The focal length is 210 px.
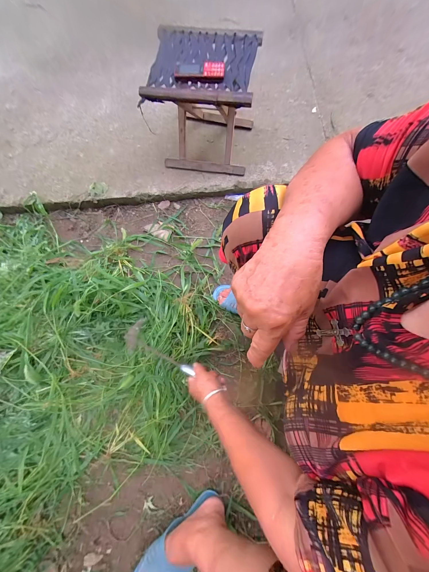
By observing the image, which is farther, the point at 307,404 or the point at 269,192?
the point at 269,192

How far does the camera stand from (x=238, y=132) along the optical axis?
841 mm

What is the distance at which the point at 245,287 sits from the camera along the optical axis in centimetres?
21.4

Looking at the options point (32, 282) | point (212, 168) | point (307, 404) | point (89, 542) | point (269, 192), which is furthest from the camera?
point (212, 168)

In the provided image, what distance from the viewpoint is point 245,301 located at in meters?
0.209

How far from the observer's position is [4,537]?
44.2 centimetres

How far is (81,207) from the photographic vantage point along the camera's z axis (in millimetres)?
810

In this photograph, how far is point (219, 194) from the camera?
31.15 inches

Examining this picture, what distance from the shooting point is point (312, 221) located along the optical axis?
205mm

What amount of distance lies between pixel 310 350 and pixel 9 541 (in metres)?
0.725

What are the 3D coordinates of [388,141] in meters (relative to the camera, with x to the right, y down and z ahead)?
(0.183, -0.151, 0.225)

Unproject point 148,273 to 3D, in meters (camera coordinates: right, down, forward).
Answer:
(-0.223, -0.043, 0.721)

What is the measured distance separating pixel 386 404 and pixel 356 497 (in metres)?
0.075

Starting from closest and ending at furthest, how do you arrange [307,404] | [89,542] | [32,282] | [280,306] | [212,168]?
[280,306] → [307,404] → [89,542] → [32,282] → [212,168]

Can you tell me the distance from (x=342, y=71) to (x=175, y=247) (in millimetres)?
1005

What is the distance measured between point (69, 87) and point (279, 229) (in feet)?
4.786

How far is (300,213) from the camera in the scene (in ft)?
0.694

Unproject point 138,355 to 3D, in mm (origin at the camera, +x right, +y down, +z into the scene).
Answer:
(-229, 208, 646)

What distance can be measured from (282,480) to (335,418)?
0.134m

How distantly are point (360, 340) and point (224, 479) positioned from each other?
0.590 m

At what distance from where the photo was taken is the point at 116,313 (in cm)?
65.2

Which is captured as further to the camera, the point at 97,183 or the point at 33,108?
the point at 33,108

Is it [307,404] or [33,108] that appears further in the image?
[33,108]
